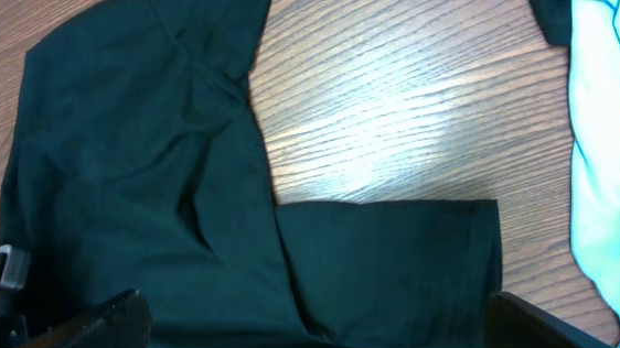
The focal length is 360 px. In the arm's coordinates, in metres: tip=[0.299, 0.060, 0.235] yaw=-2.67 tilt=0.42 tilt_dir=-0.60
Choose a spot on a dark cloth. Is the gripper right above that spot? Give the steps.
Dark cloth: pixel (551, 4)
Spot straight below the gripper: (372, 201)
Error right in the picture ≈ 0.141 m
Error up in the picture ≈ 0.165 m
Picture right, in the arm's axes = (cos(yaw), sin(yaw)) = (cos(-2.67), sin(-2.67)) = (-0.891, -0.454)
Picture up, in the arm's axes = (-sin(yaw), cos(yaw)) = (0.454, -0.891)
Move = error right · picture right + error up · picture up = 0.141 · (-0.891, -0.454) + 0.165 · (0.454, -0.891) = (-0.051, -0.211) m
Goal = tip + move = (0.299, 0.060) + (-0.051, -0.211) = (0.248, -0.151) m
Length of the move = √((-0.051)² + (-0.211)²) = 0.217 m
Lined up (within 0.02 m)? 0.217 ≥ 0.02, so no
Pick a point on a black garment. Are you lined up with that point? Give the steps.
Black garment: pixel (312, 290)
Spot straight below the gripper: (372, 201)
Error right in the picture ≈ -0.056 m
Error up in the picture ≈ -0.088 m
Picture right, in the arm's axes = (cos(yaw), sin(yaw)) = (cos(-2.67), sin(-2.67)) = (-0.891, -0.454)
Picture up, in the arm's axes = (-sin(yaw), cos(yaw)) = (0.454, -0.891)
Move = error right · picture right + error up · picture up = -0.056 · (-0.891, -0.454) + (-0.088) · (0.454, -0.891) = (0.010, 0.104) m
Goal = tip + move = (0.299, 0.060) + (0.010, 0.104) = (0.309, 0.164) m
Length of the move = √(0.010² + 0.104²) = 0.104 m
Lined up (within 0.02 m)? 0.104 ≥ 0.02, so no
